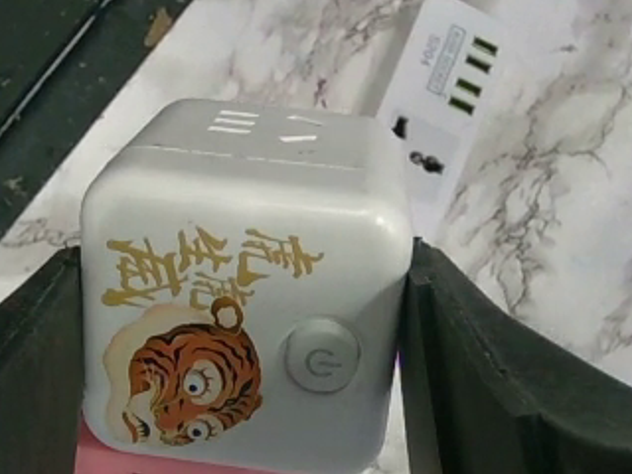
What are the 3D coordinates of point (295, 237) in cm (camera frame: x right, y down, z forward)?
(-0.3, 0.0, 12.8)

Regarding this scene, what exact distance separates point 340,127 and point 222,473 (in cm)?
7.3

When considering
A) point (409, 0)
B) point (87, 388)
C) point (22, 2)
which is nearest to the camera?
point (87, 388)

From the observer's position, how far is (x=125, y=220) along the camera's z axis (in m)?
0.128

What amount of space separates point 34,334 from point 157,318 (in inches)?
1.31

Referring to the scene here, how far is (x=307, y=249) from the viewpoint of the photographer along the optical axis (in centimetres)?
12.9

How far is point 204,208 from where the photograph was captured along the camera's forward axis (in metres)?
0.127

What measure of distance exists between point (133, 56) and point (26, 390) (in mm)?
293

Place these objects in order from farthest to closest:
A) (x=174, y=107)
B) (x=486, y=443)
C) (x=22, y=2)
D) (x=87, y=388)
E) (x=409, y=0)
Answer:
(x=409, y=0) → (x=22, y=2) → (x=174, y=107) → (x=87, y=388) → (x=486, y=443)

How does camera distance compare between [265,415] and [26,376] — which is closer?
[26,376]

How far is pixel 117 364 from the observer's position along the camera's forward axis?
137mm

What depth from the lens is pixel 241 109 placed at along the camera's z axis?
16.8 centimetres

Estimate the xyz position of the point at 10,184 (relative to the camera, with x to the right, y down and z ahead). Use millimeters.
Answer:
(-141, -24, 353)

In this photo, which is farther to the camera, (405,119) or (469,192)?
(469,192)

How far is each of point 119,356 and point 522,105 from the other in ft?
1.030

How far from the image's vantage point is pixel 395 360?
0.458 ft

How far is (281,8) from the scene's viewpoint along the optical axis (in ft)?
1.226

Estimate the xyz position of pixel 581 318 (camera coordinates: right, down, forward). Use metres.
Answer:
(0.138, 0.042, 0.412)

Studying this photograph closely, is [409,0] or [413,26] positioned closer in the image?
[413,26]

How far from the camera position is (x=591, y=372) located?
8.9 cm

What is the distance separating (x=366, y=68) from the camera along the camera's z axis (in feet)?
1.258

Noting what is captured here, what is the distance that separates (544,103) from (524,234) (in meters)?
0.069
